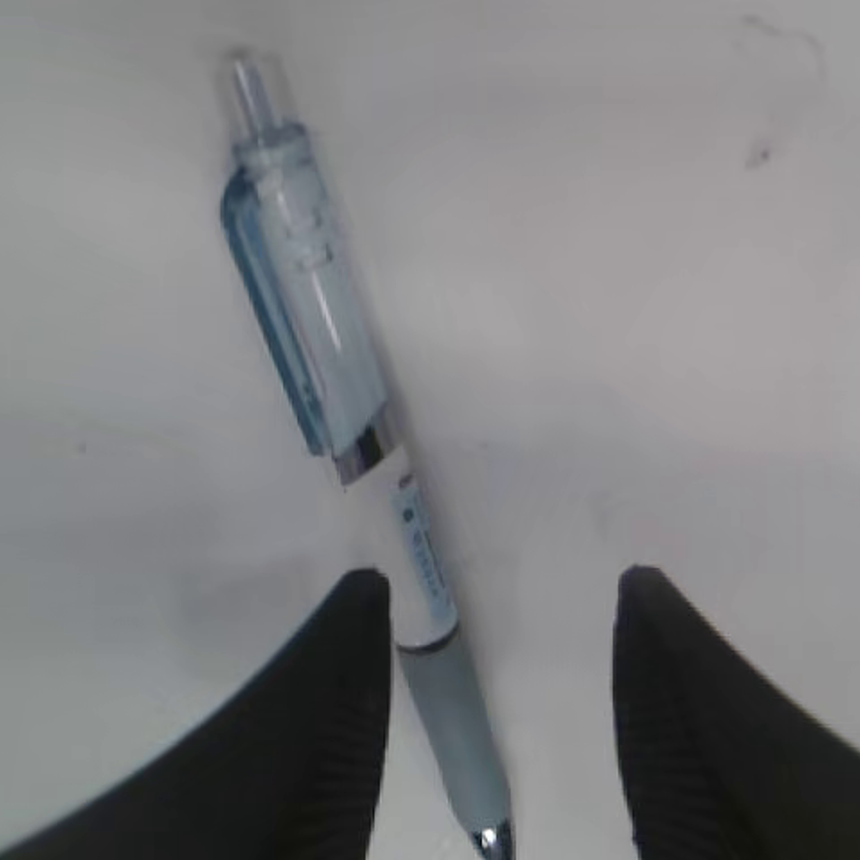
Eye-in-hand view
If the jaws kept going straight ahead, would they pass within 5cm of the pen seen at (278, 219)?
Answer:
No
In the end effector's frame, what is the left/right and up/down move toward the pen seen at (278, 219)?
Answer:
3.3cm left, 5.2cm up
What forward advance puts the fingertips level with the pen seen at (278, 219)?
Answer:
2.7cm
